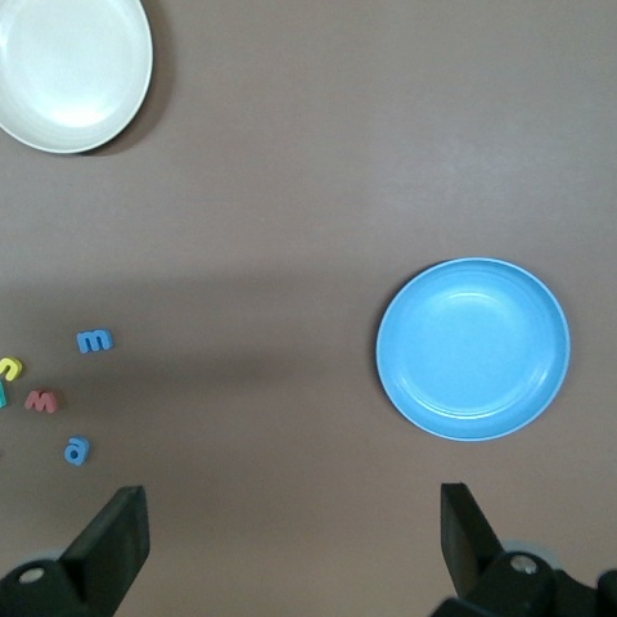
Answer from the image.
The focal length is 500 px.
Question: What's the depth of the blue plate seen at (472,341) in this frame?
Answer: Its depth is about 53.7cm.

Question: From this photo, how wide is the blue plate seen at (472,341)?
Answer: Around 19.8cm, I'd say.

